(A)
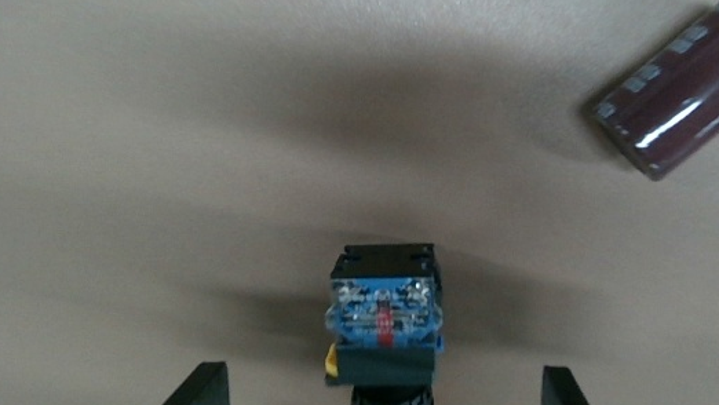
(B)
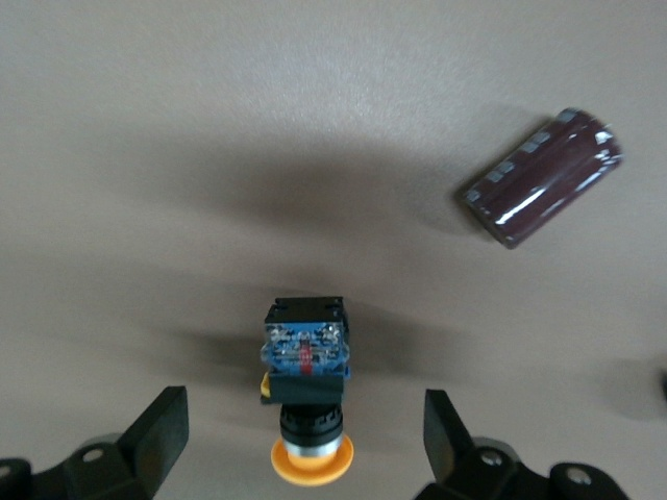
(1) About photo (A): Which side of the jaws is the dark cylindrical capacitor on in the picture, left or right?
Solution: Right
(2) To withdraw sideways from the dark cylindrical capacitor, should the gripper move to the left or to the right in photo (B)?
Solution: Left
